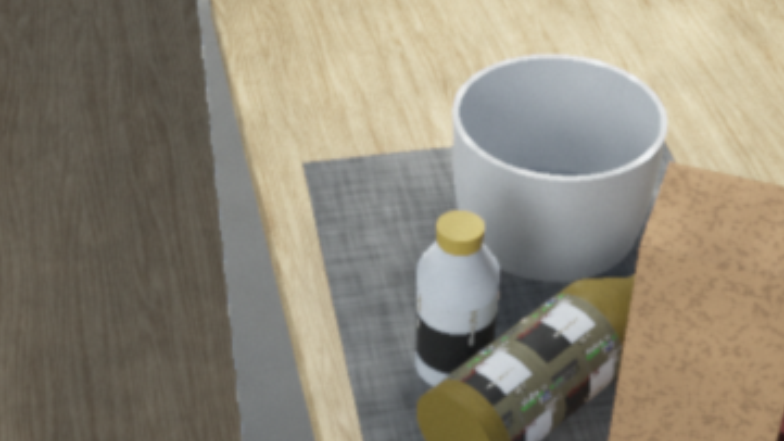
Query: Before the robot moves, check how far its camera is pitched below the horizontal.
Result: Roughly 40 degrees
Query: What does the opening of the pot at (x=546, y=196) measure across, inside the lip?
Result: Roughly 15 cm
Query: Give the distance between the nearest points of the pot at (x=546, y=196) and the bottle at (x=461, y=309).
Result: Roughly 7 cm
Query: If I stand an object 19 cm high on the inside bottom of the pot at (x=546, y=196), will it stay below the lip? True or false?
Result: False
